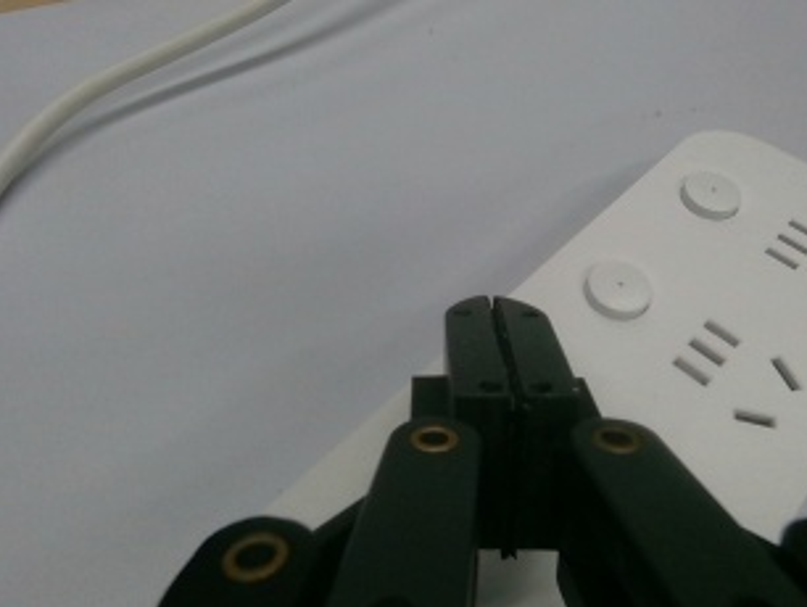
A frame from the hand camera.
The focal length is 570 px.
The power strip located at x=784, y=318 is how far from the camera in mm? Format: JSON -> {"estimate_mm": 124}
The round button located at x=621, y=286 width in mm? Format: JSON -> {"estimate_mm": 15}
